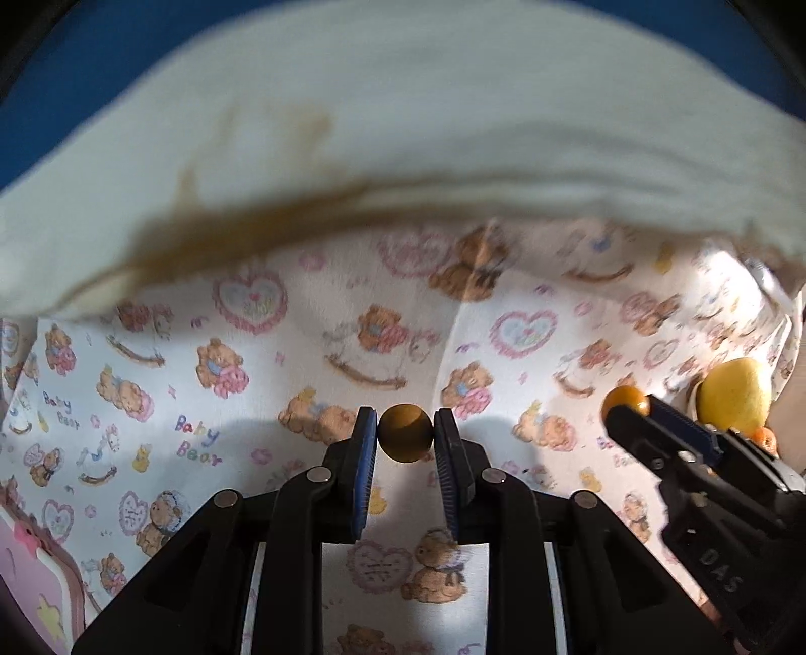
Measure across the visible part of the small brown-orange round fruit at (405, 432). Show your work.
Actual size ~ 2.5 cm
Endpoints: (405, 403), (405, 463)
Apparent size = 463 - 403 = 60 px
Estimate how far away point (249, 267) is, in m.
0.12
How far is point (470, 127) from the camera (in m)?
0.04
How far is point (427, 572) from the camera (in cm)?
10.8
